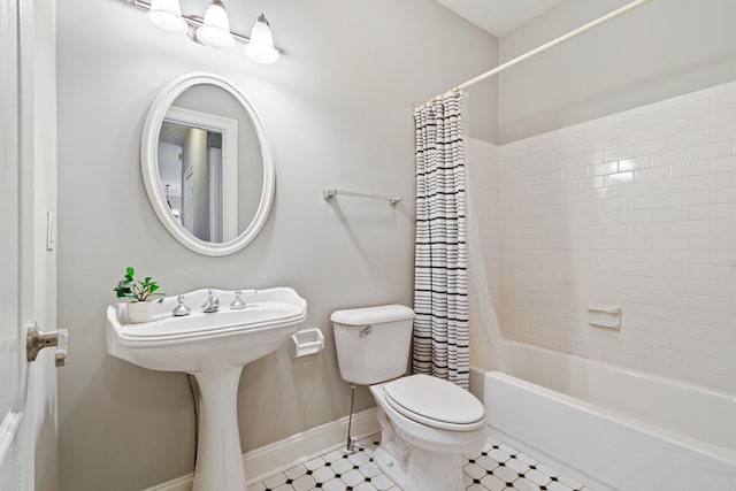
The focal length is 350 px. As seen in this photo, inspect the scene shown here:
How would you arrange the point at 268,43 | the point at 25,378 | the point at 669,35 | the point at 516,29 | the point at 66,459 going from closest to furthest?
1. the point at 25,378
2. the point at 66,459
3. the point at 268,43
4. the point at 669,35
5. the point at 516,29

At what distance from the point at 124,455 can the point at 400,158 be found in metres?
1.95

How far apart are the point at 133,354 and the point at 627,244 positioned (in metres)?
2.43

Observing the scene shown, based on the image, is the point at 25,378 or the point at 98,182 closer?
the point at 25,378

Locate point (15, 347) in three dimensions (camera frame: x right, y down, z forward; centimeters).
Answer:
(-46, 13, 46)

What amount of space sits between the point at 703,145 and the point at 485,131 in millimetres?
1262

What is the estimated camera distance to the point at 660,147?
6.28 feet

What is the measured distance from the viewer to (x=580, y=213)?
2.23m

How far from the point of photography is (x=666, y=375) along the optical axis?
1879mm

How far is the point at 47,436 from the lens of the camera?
1.07m

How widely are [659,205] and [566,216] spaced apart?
1.59 feet

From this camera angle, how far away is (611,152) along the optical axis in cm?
210

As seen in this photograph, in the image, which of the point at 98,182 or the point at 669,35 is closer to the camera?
the point at 98,182

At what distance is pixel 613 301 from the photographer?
6.83ft

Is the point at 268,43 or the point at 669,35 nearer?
the point at 268,43

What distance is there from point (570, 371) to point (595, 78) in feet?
6.09

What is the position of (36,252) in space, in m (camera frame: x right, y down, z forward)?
(-0.86, 0.02, 0.92)

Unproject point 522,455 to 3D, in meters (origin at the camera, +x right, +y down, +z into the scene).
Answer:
(0.81, 1.10, 1.84)

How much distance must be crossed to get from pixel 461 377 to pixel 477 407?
51 centimetres

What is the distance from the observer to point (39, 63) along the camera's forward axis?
101cm

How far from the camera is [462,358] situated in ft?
6.38

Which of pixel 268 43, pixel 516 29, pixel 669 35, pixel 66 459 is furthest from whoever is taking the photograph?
pixel 516 29

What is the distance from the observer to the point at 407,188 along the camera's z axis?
2203mm
